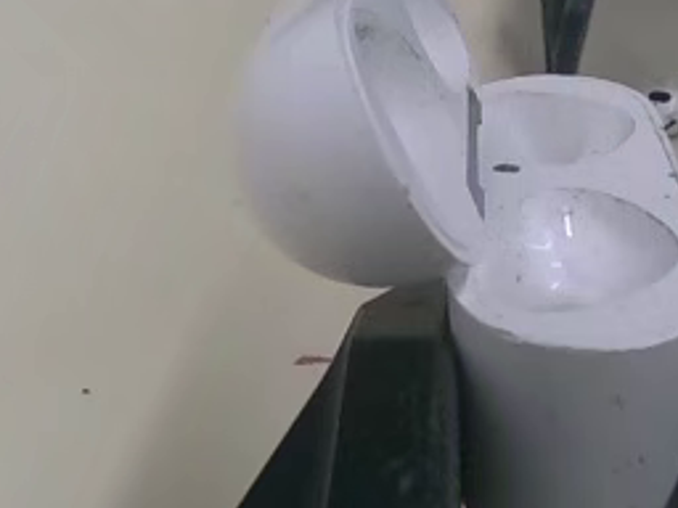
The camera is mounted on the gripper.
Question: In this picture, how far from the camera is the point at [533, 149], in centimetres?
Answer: 8.9 cm.

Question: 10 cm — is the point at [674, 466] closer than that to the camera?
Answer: Yes

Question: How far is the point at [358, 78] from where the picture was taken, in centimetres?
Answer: Approximately 7.6 cm.

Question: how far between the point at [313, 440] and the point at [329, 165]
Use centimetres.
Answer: My estimate is 2.0 cm.

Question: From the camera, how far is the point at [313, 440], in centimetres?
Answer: Depth: 7.0 cm.

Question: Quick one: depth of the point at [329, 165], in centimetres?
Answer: I'd say 7.6 cm.

